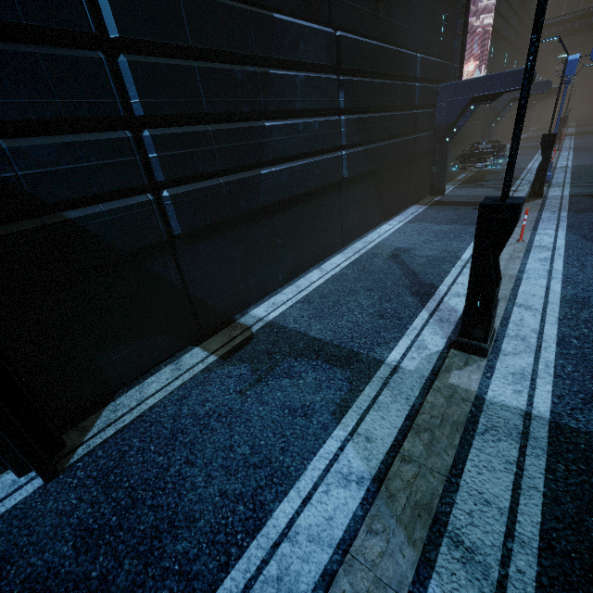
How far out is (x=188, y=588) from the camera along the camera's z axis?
9.20 ft

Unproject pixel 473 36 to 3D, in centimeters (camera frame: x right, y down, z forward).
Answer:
(1000, -1464, 1670)

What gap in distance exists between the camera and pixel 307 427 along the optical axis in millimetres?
4195

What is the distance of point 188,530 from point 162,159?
521cm

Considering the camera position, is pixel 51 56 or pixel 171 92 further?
pixel 171 92

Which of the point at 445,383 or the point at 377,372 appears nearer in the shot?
the point at 445,383

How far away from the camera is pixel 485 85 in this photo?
1267cm

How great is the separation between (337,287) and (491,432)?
474cm

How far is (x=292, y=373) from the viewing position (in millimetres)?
5195

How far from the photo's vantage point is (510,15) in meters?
22.2

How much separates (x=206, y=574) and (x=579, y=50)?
8492 centimetres

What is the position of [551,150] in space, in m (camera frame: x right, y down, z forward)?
(10.30, -5.89, 11.97)

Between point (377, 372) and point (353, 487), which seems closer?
point (353, 487)

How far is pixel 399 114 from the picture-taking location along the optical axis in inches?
445

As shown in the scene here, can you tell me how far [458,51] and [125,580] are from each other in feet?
73.8

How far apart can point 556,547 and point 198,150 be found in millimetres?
6990

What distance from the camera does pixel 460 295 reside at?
267 inches

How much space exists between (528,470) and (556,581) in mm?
1014

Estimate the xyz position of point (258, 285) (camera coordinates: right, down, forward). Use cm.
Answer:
(-96, -27, 759)

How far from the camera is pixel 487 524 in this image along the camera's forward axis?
9.65 ft

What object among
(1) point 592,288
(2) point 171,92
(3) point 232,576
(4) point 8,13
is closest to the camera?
(3) point 232,576

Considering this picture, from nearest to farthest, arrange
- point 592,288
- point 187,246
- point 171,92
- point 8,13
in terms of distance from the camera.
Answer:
point 8,13 < point 171,92 < point 187,246 < point 592,288

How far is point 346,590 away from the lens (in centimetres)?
263
